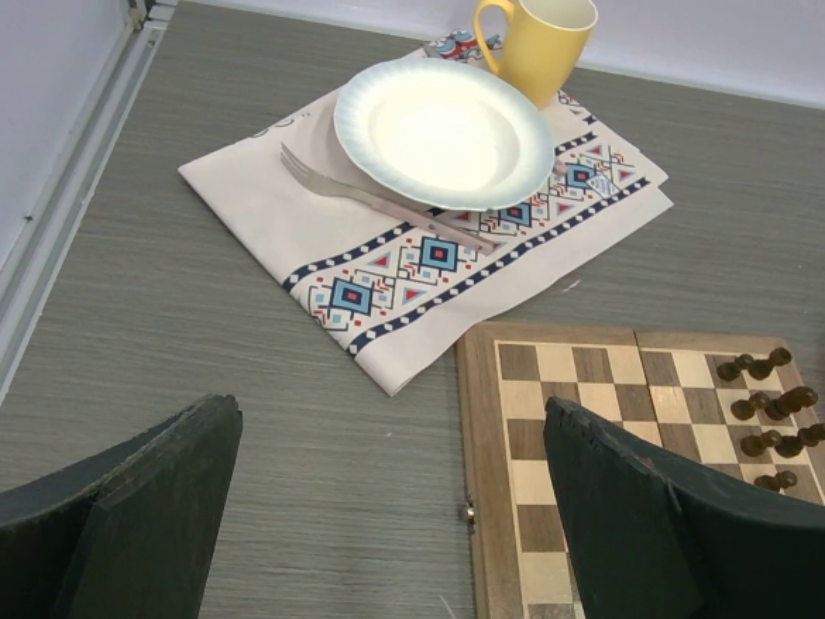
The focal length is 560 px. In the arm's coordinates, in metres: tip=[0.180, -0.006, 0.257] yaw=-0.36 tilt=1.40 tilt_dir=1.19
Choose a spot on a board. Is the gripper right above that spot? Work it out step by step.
Board: pixel (650, 381)
Where the gripper would land: (344, 556)
Offset right in the picture ≈ 0.230 m
Offset up in the picture ≈ 0.127 m
Picture right, in the arm's axes = (cos(yaw), sin(yaw)) = (cos(-0.36), sin(-0.36)) = (0.936, -0.352)
Picture up, in the arm's axes = (-sin(yaw), cos(yaw)) = (0.352, 0.936)
Move = offset right × picture right + offset up × picture up = 0.230 × (0.936, -0.352) + 0.127 × (0.352, 0.936) = (0.260, 0.038) m
New position = tip + move = (0.180, -0.006) + (0.260, 0.038) = (0.440, 0.032) m
Length of the move = √(0.260² + 0.038²) = 0.263 m
Lined up (within 0.02 m)? 0.263 ≥ 0.02, so no
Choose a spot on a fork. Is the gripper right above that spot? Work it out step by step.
Fork: pixel (315, 182)
Where the gripper would land: (344, 556)
Offset right in the picture ≈ -0.042 m
Offset up in the picture ≈ 0.309 m
Picture right, in the arm's axes = (cos(yaw), sin(yaw)) = (cos(-0.36), sin(-0.36)) = (0.936, -0.352)
Picture up, in the arm's axes = (-sin(yaw), cos(yaw)) = (0.352, 0.936)
Move = offset right × picture right + offset up × picture up = -0.042 × (0.936, -0.352) + 0.309 × (0.352, 0.936) = (0.069, 0.304) m
New position = tip + move = (0.180, -0.006) + (0.069, 0.304) = (0.249, 0.298) m
Length of the move = √(0.069² + 0.304²) = 0.312 m
Lined up (within 0.02 m)? 0.312 ≥ 0.02, so no
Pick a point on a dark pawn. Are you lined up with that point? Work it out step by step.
Dark pawn: pixel (760, 370)
Where the gripper would land: (344, 556)
Offset right in the picture ≈ 0.323 m
Offset up in the picture ≈ 0.139 m
Picture right, in the arm's axes = (cos(yaw), sin(yaw)) = (cos(-0.36), sin(-0.36)) = (0.936, -0.352)
Picture up, in the arm's axes = (-sin(yaw), cos(yaw)) = (0.352, 0.936)
Move = offset right × picture right + offset up × picture up = 0.323 × (0.936, -0.352) + 0.139 × (0.352, 0.936) = (0.351, 0.016) m
New position = tip + move = (0.180, -0.006) + (0.351, 0.016) = (0.531, 0.010) m
Length of the move = √(0.351² + 0.016²) = 0.351 m
Lined up (within 0.02 m)? 0.351 ≥ 0.02, so no
